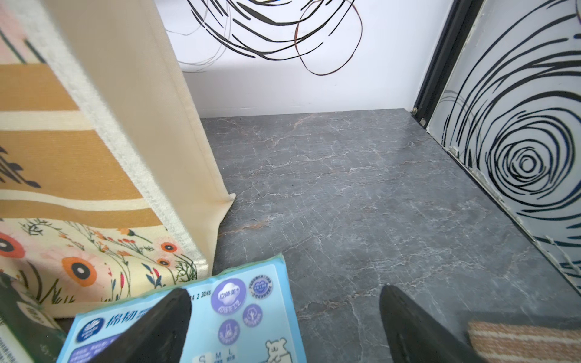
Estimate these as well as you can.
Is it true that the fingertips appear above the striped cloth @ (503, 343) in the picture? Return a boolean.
True
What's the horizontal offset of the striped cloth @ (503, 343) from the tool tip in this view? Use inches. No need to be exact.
right: 6
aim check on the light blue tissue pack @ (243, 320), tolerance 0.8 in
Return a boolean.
False
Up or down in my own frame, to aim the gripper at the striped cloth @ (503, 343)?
down
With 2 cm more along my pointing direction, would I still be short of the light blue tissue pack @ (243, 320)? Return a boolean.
False
